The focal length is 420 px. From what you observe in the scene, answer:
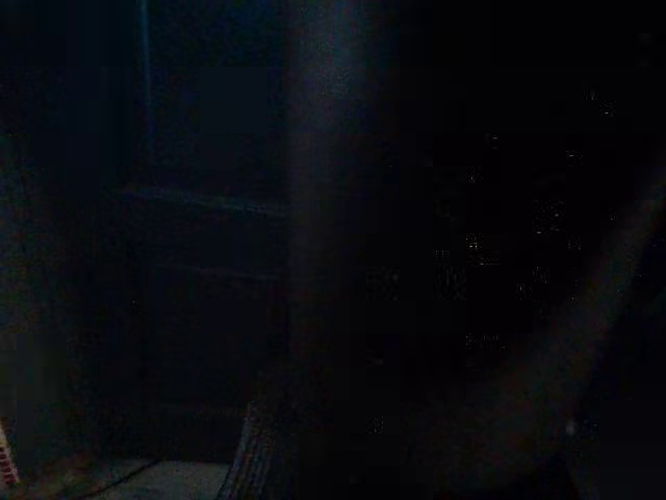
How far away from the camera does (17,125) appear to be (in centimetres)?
43.1

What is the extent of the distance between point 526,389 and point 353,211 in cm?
3.9

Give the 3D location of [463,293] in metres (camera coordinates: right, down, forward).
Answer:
(0.019, 0.007, 0.062)

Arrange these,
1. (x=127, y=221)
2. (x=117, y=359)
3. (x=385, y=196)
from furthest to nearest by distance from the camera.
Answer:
(x=117, y=359), (x=127, y=221), (x=385, y=196)

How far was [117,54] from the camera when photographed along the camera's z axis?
1.321 ft

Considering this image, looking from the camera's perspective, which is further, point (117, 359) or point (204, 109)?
point (117, 359)

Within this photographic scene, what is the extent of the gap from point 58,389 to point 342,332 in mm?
729

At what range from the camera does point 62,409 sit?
0.654 metres

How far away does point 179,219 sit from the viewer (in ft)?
1.622

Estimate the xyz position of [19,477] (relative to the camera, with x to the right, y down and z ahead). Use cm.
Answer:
(-48.6, 36.3, 65.3)

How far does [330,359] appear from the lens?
68mm

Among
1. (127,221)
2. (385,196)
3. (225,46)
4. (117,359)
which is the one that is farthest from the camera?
(117,359)

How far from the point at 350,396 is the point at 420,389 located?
11 mm

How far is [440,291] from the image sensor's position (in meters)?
0.062

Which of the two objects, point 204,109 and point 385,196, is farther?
point 204,109

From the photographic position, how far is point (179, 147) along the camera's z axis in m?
0.450

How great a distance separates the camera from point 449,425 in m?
0.065

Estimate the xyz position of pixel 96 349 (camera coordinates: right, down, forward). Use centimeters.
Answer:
(-33.8, 15.1, 59.8)

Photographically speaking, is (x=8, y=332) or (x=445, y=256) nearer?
(x=445, y=256)

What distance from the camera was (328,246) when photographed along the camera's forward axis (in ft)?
0.213

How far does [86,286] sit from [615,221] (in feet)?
1.974

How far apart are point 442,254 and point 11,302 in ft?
2.110
